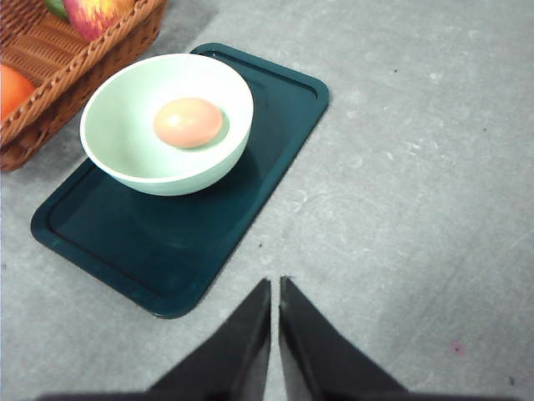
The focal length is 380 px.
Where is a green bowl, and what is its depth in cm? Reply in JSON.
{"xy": [126, 159], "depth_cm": 32.3}
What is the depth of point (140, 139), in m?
0.344
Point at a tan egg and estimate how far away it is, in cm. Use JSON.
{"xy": [189, 123], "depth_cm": 31.7}
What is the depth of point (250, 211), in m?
0.314
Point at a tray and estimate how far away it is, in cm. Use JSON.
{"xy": [209, 242], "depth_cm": 30.5}
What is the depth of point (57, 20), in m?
0.445
